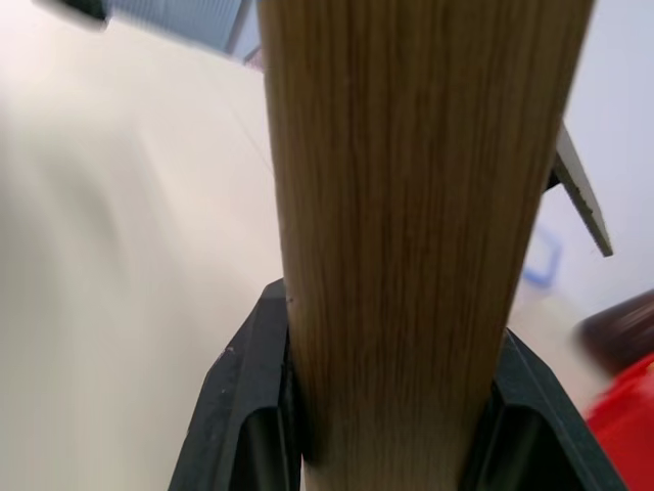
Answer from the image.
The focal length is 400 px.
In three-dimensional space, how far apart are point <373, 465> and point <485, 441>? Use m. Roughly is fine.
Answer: around 0.02 metres
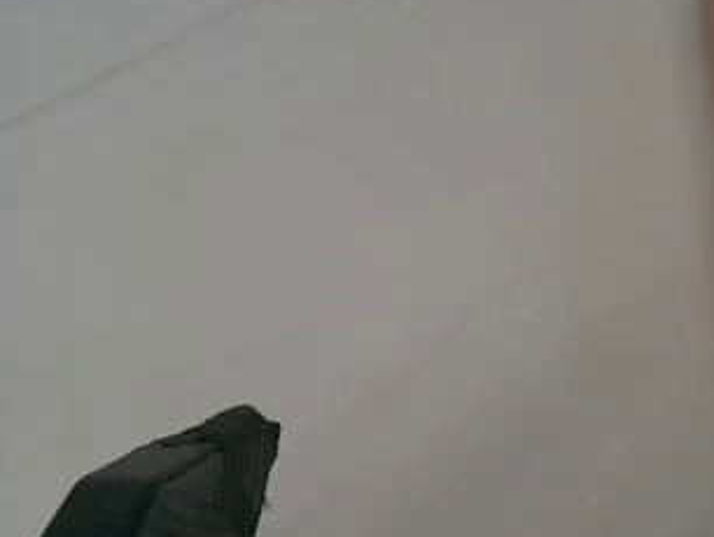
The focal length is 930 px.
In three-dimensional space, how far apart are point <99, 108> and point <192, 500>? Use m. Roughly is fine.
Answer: around 0.16 metres
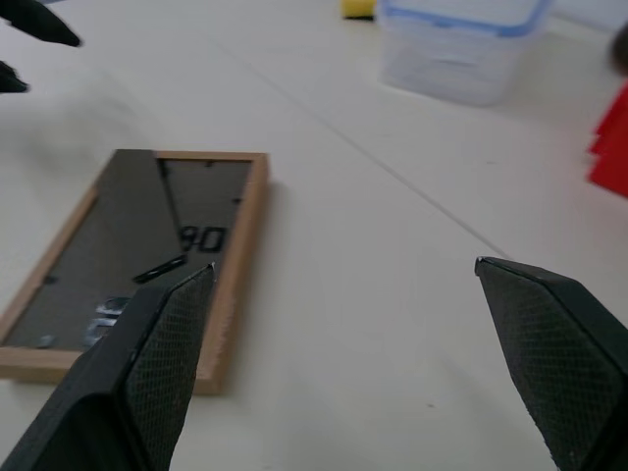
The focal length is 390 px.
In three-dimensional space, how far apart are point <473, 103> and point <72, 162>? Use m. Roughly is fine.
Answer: around 0.33 metres
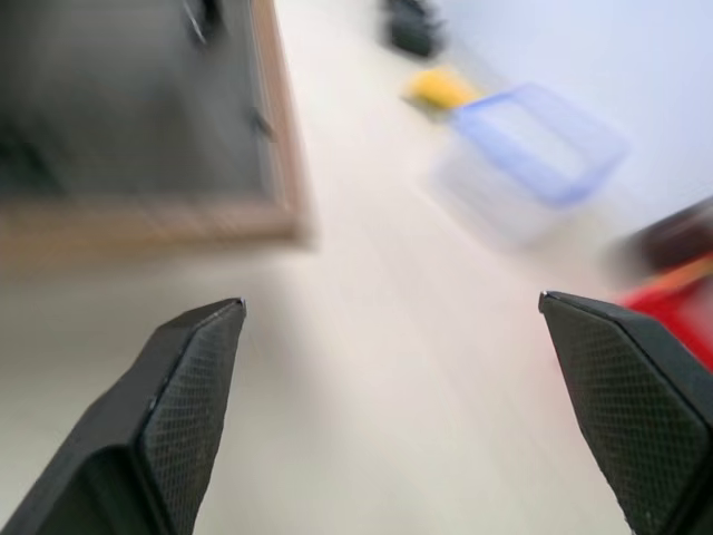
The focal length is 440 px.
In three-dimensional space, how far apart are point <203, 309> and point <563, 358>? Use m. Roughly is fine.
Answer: around 0.08 metres
